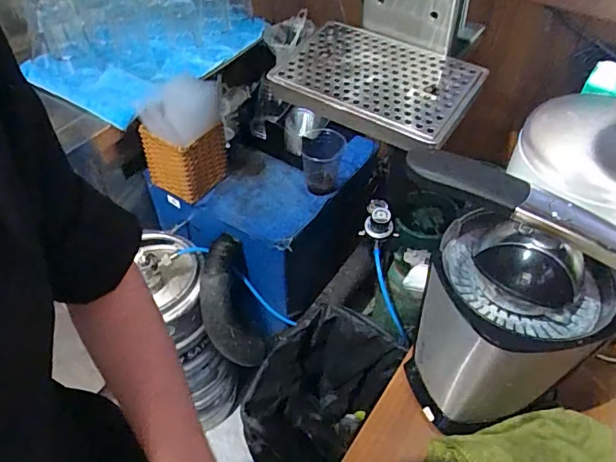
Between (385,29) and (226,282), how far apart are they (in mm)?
551

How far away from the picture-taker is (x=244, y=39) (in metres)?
1.081

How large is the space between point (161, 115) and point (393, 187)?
0.488 metres

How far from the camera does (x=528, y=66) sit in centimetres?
82.0

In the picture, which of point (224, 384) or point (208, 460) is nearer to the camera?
point (208, 460)

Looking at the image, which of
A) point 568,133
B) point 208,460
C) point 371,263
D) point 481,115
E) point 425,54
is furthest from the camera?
point 371,263

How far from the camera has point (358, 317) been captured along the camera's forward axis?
1.048m

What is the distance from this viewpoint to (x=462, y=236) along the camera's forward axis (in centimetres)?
48.8

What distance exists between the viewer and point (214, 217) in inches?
39.01

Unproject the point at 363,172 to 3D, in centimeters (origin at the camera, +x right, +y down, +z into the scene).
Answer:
(12.4, -13.1, 109.7)

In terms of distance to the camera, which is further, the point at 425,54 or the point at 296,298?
the point at 296,298

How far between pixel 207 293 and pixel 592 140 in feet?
2.241

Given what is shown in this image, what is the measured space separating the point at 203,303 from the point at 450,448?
1.852 ft

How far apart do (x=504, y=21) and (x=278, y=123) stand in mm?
474

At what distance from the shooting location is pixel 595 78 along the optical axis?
67.7cm

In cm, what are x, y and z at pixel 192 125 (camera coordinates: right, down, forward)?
(-20.8, -18.9, 87.4)

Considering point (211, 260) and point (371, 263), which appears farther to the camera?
point (371, 263)

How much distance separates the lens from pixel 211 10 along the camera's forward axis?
3.316 ft

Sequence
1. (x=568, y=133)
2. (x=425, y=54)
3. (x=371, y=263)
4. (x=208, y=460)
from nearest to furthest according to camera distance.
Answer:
(x=208, y=460) → (x=568, y=133) → (x=425, y=54) → (x=371, y=263)

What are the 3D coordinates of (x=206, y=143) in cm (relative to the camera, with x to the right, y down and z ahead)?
(-20.3, -17.4, 97.4)

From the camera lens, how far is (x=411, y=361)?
0.581 metres

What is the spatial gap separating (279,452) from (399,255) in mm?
437

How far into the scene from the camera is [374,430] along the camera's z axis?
559 mm
